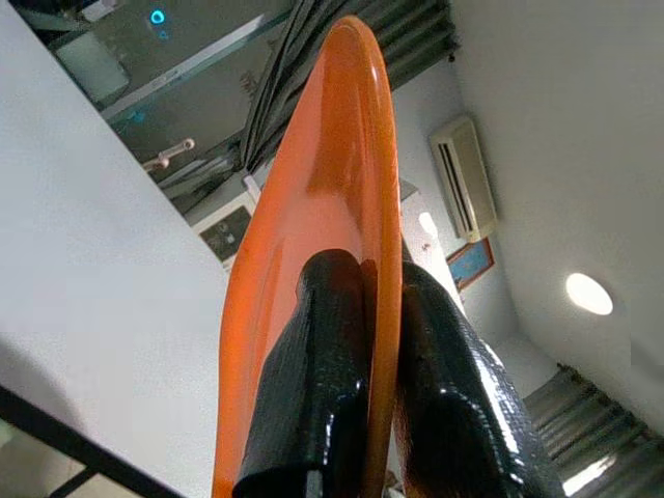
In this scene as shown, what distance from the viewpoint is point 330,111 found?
13.8 cm

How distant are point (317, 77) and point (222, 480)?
0.19 metres

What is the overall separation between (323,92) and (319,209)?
0.129 ft

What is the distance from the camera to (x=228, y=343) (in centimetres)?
22.7

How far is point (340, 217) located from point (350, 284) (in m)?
0.06

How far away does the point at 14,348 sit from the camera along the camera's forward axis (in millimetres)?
193

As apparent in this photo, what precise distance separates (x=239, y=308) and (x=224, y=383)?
40mm

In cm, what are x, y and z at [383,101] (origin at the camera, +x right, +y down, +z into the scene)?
(1.0, -2.8, 7.9)

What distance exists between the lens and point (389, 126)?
0.251ft

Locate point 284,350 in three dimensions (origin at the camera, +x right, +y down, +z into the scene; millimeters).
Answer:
(-7, 16, 64)

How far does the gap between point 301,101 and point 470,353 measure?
12.3 centimetres

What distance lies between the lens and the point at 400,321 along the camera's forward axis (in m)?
0.07

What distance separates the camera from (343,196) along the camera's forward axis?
0.13m

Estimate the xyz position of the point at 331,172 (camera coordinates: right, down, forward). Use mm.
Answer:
(0, -25, 140)

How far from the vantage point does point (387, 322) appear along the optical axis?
0.213 ft

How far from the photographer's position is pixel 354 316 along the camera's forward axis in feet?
0.22

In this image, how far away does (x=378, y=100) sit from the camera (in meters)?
0.08
